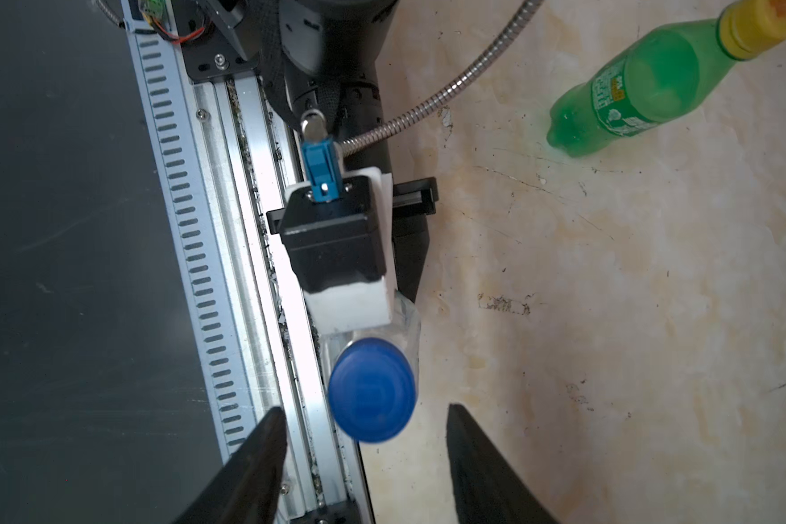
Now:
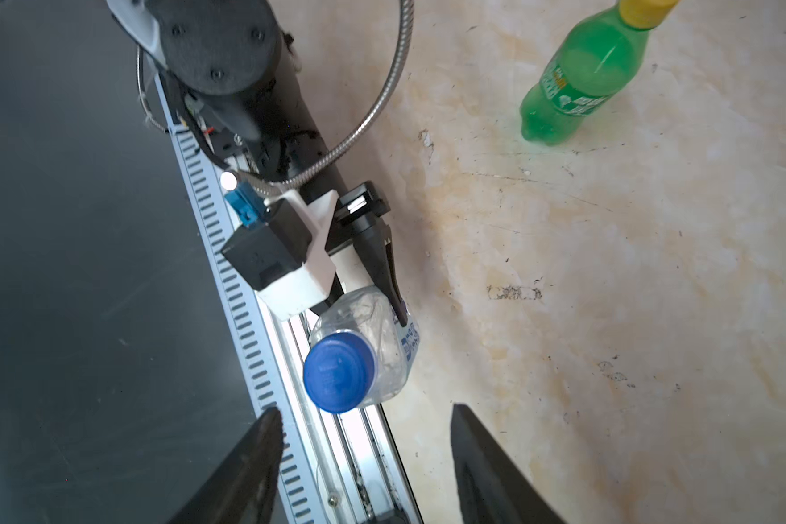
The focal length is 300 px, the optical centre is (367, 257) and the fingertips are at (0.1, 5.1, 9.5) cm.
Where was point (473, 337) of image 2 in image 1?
[455, 343]
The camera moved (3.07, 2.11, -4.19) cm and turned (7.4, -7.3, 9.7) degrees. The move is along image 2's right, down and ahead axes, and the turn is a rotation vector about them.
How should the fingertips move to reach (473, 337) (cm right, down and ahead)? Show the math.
Same point in image 1: (455, 343)
Lens distortion: small
With the camera's turn undone = (455, 343) rotated by (-7.4, 7.3, -9.7) degrees = (522, 371)
Shift in x = 522 - 473 = 49 px
Pixels from centre = 522 - 367 = 155 px
Depth = (focal length · move right - pixels from centre · move ahead) / shift = (300 · 3.07 - 155 · (-4.19)) / 49 = (921 - (-649.45)) / 49 = 1570.45 / 49 = 32.1 cm
Right of the camera ≈ 11.4 cm
Down from the camera ≈ 8.0 cm
Offset = (right, down, depth) - fingertips = (11.4, 8.0, 32.1) - (0.1, 5.1, 9.5) = (11.3, 2.9, 22.6) cm
If I closed now, would that point be between the fingertips? no
